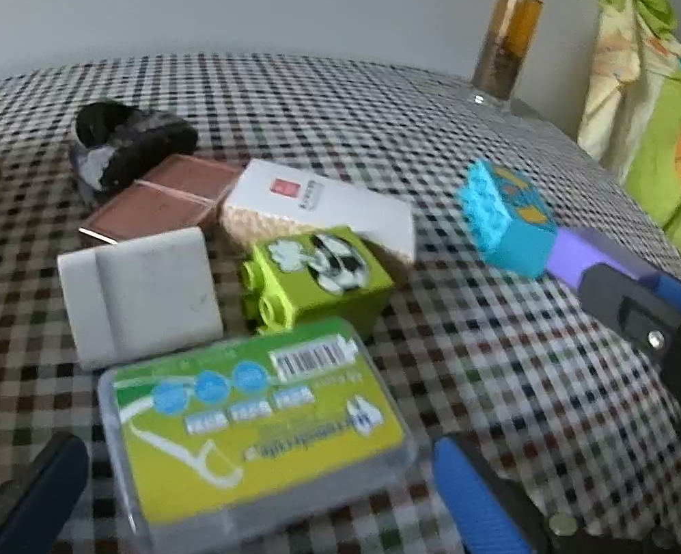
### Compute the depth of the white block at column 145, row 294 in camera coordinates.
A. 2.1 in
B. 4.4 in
B.

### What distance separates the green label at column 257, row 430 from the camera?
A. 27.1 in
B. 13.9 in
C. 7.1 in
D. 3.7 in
D.

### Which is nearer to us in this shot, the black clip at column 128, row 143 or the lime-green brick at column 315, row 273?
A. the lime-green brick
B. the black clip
A.

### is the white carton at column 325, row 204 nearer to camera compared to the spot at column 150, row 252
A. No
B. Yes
A.

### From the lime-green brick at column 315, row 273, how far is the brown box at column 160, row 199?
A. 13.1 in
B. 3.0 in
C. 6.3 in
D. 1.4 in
B.

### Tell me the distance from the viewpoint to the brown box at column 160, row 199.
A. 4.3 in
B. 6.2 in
B.

